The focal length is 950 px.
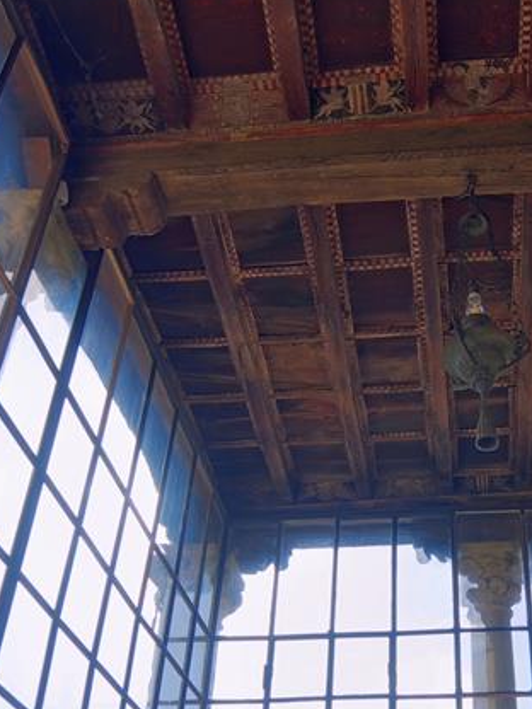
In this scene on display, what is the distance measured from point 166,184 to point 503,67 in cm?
208

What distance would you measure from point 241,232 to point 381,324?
48.7 inches

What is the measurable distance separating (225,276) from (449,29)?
2244mm

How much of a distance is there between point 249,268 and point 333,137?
1373mm

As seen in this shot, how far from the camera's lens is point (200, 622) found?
7784mm

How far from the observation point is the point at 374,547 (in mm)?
8501

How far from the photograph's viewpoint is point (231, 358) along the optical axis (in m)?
7.59

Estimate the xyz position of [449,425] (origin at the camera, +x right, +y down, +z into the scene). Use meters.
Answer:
(1.55, 0.60, 7.95)

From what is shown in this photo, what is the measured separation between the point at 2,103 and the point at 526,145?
9.32ft

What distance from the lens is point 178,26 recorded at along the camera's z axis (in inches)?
226

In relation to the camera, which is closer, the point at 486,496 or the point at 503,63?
the point at 503,63

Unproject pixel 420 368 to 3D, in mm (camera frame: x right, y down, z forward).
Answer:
(1229, 121, 7541)

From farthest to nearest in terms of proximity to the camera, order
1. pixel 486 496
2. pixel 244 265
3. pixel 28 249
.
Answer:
1. pixel 486 496
2. pixel 244 265
3. pixel 28 249

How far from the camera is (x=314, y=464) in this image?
8.63m

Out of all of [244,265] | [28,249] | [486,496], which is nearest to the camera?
[28,249]

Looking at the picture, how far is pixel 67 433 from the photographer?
18.6 ft

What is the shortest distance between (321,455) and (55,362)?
3501mm

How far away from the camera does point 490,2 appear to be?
547 cm

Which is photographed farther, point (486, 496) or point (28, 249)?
point (486, 496)

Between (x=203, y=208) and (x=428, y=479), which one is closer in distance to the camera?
(x=203, y=208)

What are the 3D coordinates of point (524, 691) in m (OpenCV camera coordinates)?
(2.09, 2.72, 7.21)

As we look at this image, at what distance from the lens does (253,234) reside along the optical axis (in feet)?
22.3

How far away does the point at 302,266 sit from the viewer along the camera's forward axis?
6886 millimetres
